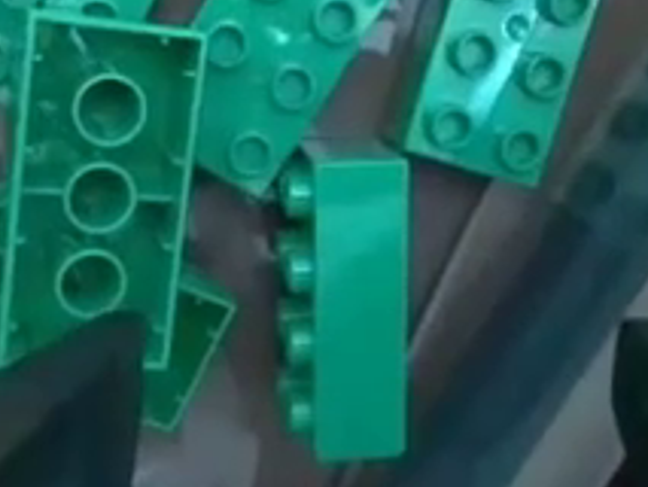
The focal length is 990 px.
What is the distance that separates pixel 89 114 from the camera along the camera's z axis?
0.17 m

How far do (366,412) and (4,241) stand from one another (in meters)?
0.08

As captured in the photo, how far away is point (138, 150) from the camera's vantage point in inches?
6.99

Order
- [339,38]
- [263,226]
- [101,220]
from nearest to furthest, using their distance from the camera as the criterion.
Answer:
[101,220] < [339,38] < [263,226]

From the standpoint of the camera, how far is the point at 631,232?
0.734ft

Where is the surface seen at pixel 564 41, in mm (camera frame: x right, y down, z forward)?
(51, -43, 207)

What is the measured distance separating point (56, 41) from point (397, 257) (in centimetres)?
7.8

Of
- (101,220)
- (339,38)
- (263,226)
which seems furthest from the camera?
(263,226)

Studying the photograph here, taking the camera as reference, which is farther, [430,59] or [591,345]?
[591,345]

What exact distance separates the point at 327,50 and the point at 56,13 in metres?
0.06

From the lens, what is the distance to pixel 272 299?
23.4 centimetres

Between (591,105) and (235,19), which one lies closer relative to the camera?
(235,19)

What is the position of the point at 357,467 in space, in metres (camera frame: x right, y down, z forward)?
(0.008, 0.055, 0.249)

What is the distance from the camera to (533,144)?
0.691 feet

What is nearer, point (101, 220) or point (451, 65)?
point (101, 220)

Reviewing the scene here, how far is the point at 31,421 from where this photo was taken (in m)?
0.07

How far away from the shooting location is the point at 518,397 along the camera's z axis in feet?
0.77

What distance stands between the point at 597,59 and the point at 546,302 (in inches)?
2.27

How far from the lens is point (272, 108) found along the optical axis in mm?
201

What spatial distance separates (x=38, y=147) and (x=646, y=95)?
0.14 metres

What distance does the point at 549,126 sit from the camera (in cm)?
21.2

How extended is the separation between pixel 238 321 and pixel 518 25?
0.09m

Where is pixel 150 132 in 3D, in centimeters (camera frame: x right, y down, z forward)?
(-3.2, -2.0, 17.7)
